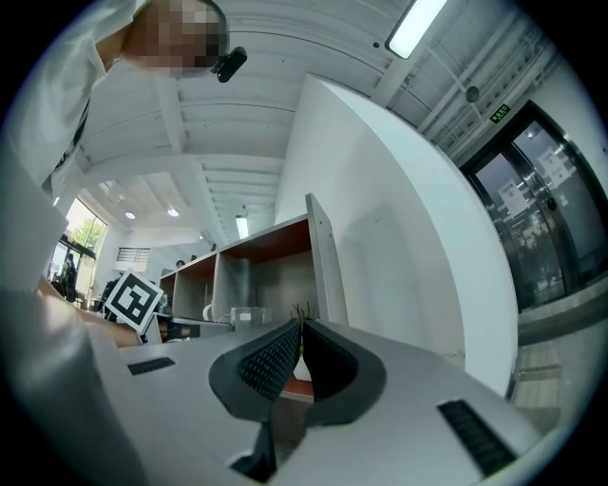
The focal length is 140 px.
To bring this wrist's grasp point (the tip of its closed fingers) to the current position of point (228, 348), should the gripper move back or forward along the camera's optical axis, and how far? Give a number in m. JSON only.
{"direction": "back", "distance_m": 0.053}

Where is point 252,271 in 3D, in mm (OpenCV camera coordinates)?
(-154, 80, 407)

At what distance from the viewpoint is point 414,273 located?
18.2cm

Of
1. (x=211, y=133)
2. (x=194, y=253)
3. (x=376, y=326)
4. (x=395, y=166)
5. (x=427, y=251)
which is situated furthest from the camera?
(x=194, y=253)

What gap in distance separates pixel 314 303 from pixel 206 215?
109.57 inches

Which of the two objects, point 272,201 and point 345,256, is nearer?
point 345,256

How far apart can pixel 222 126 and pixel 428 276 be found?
6.665 feet

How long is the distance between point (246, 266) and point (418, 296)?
400 mm

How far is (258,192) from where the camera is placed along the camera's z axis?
2244mm

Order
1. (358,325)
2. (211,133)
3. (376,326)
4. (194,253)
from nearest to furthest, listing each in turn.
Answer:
1. (376,326)
2. (358,325)
3. (211,133)
4. (194,253)

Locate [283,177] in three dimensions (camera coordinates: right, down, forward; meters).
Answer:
(-0.249, -0.809, 1.626)

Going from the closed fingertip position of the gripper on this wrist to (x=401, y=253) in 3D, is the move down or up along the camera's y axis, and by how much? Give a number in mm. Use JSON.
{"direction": "up", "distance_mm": 39}

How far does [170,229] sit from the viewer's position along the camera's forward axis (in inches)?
149.66

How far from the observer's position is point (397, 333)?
19.2cm

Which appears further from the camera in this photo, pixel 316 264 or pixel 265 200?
pixel 265 200

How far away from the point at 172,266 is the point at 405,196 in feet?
17.154

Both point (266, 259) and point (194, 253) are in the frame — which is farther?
point (194, 253)

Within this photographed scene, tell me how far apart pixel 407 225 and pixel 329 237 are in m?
0.145

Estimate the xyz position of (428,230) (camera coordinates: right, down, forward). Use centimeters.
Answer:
(17.5, -2.1, 16.4)

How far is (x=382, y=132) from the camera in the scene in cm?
27.3

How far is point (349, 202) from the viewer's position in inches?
14.02

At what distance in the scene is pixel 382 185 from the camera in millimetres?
248

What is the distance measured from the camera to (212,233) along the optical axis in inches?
111.85

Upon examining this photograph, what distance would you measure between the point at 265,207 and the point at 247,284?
95.79 inches

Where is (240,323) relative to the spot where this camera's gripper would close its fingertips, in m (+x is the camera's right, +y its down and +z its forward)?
(-0.105, 0.086, 0.118)

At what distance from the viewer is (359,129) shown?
30.0 centimetres

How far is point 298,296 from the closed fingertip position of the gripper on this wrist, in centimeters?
24.2
